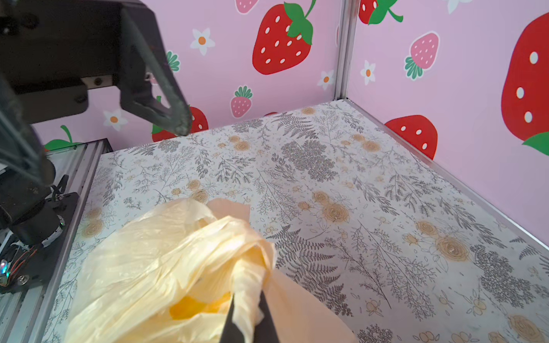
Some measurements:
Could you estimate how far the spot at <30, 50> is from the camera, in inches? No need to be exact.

5 inches

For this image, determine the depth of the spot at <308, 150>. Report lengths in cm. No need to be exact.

62 centimeters

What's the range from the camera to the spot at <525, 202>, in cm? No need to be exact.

46 centimeters

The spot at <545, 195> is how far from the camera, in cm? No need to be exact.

43 centimeters

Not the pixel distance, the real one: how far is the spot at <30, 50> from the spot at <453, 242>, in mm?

535 millimeters

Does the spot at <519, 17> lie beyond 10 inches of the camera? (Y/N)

Y

